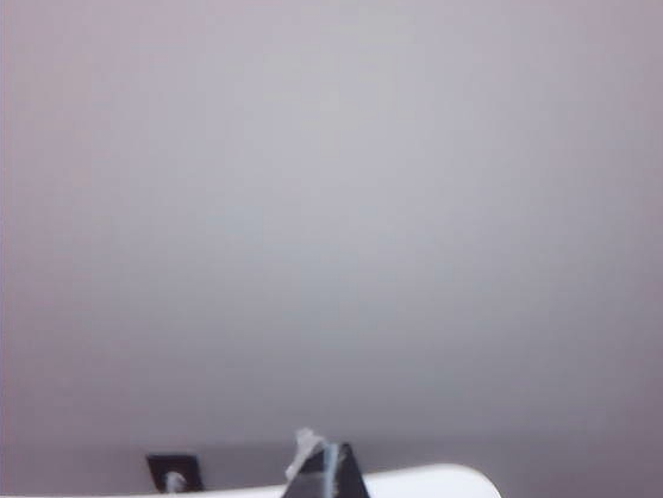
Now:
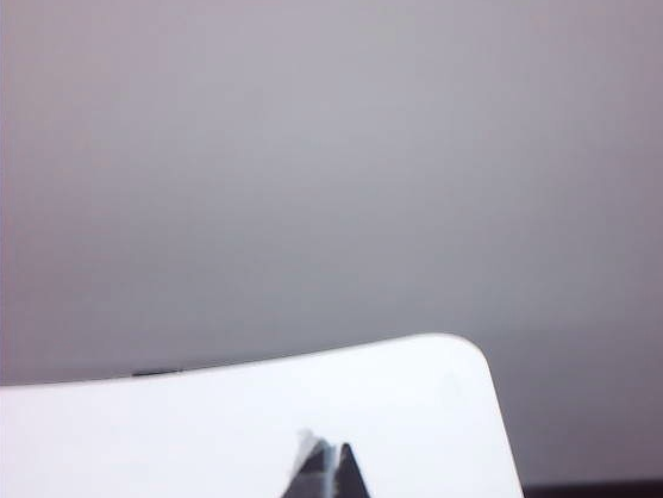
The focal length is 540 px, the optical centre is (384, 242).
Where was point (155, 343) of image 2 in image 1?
[175, 428]
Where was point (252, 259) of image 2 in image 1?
[277, 353]
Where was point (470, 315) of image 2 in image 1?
[487, 419]
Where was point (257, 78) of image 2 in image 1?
[295, 190]
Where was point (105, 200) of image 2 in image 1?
[142, 292]
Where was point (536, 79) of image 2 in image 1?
[558, 203]
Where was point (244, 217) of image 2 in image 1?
[272, 314]
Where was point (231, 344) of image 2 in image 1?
[249, 434]
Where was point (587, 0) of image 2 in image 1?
[608, 137]
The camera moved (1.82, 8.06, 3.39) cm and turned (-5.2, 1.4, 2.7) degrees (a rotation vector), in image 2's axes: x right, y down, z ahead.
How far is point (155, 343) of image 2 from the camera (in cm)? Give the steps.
In image 1: (175, 428)
Lens distortion: small
Without the rotation = (175, 428) rotated by (5.2, -1.4, -2.7) degrees = (173, 386)
Parallax in y = 386 - 343 = 43 px
Pixels from centre = 386 - 242 = 144 px
Depth = (focal length * move down - pixels from centre * move ahead) / parallax = (540 * 8.06 - 144 * 3.39) / 43 = (4352.4 - 488.16) / 43 = 3864.24 / 43 = 89.9 cm
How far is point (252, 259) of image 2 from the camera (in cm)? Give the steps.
In image 1: (277, 353)
Lens distortion: small
Without the rotation = (277, 353) rotated by (5.2, -1.4, -2.7) degrees = (269, 308)
Parallax in y = 308 - 259 = 49 px
Pixels from centre = 308 - 242 = 66 px
Depth = (focal length * move down - pixels from centre * move ahead) / parallax = (540 * 8.06 - 66 * 3.39) / 49 = (4352.4 - 223.74) / 49 = 4128.66 / 49 = 84.3 cm
